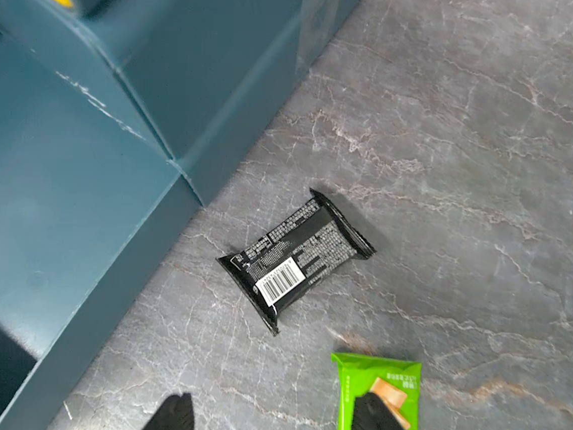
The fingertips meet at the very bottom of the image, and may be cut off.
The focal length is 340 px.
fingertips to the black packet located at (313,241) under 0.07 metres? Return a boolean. false
